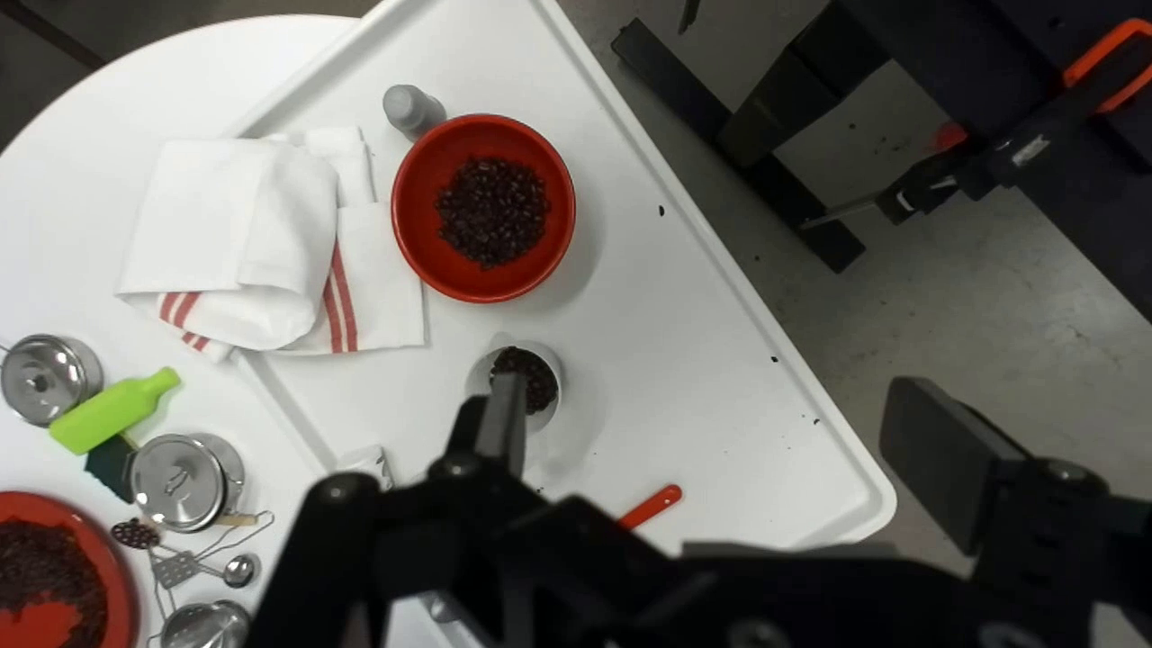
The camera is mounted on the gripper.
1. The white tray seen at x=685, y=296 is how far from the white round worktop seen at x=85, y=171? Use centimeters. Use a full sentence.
As the crow flies, the white round worktop to the white tray is 62.0 cm.
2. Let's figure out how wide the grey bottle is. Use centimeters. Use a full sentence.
The true width of the grey bottle is 5.1 cm.
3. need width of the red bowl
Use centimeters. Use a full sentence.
The red bowl has a width of 16.5 cm.
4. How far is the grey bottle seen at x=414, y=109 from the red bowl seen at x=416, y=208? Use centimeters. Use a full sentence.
Measured in 3D, the distance from the grey bottle to the red bowl is 8.8 cm.
